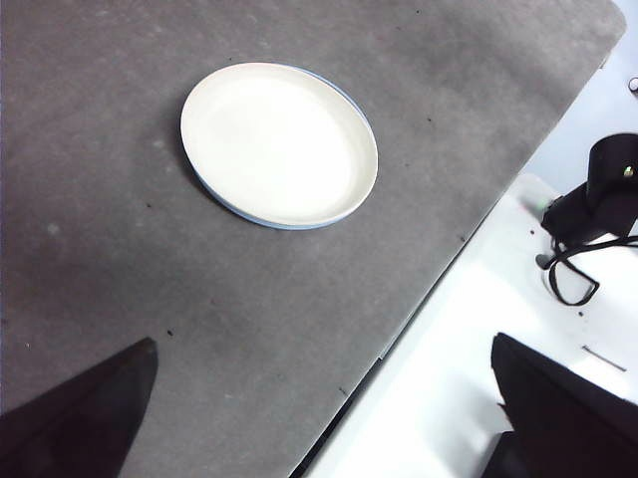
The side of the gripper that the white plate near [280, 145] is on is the left.
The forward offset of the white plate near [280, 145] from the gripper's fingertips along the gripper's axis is 38 centimeters.
